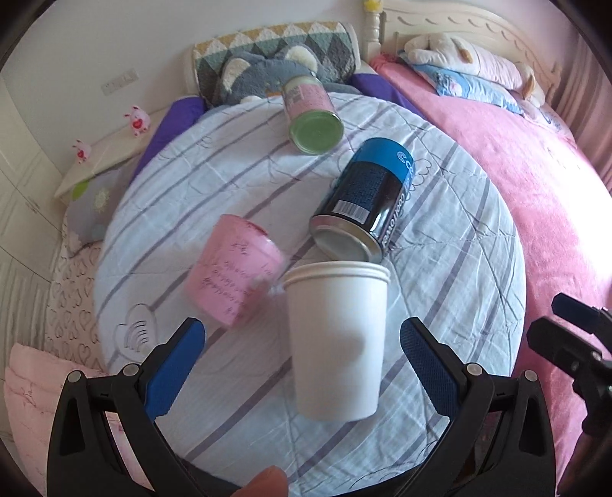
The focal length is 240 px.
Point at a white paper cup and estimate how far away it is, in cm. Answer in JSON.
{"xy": [336, 301], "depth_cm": 11.8}
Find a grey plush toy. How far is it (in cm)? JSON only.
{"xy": [249, 76], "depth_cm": 65.3}
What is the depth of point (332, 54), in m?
0.688
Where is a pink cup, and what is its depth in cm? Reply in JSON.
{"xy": [239, 264], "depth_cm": 14.6}
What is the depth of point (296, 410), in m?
0.146
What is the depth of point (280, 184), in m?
0.250
